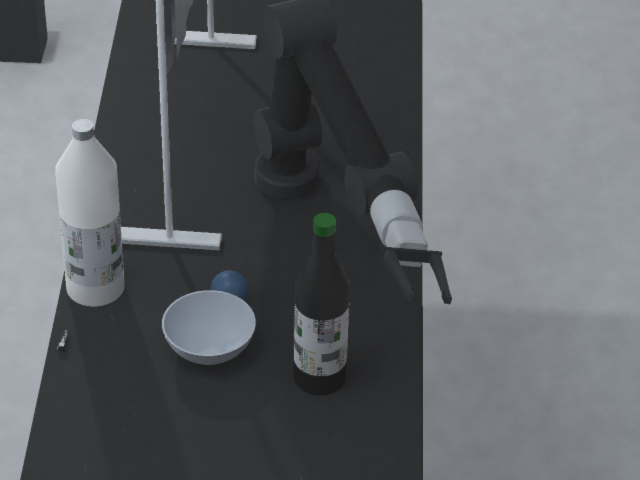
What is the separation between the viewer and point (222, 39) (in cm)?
326.6

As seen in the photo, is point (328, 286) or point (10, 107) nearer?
point (328, 286)

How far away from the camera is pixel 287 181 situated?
2943mm

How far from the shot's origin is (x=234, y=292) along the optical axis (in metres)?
2.736

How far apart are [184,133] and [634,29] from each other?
6.401ft

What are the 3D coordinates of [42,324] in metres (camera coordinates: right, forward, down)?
(-0.581, 3.859, 0.177)

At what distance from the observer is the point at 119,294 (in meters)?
2.785

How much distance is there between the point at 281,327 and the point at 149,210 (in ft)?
1.106

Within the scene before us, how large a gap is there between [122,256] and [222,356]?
245 mm

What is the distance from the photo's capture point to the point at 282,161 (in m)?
2.935

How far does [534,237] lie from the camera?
161.36 inches

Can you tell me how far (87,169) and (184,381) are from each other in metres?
0.336

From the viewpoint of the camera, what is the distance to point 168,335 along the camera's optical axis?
268.3 cm

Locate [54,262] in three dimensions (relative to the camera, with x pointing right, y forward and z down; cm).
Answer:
(-57.6, 400.2, 4.9)

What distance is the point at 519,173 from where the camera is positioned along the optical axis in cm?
426.4

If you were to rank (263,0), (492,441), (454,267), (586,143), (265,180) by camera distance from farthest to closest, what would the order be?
(586,143), (454,267), (492,441), (263,0), (265,180)

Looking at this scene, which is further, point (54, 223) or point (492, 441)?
point (54, 223)

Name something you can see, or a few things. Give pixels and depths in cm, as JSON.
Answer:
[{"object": "bottle", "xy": [321, 315], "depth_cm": 253.8}, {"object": "ball", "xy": [231, 284], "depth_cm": 273.6}]
